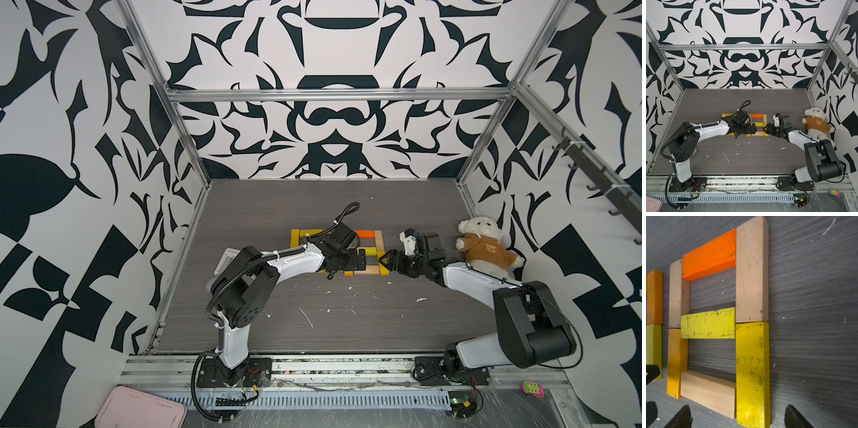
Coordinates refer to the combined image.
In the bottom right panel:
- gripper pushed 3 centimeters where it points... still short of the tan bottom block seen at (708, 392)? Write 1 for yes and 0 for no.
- 1
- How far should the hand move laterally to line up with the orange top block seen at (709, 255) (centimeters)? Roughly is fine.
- I'd say 4 centimeters to the left.
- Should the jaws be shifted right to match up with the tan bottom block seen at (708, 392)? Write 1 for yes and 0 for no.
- 0
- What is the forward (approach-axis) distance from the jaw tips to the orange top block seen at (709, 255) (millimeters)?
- 112 millimeters or so.
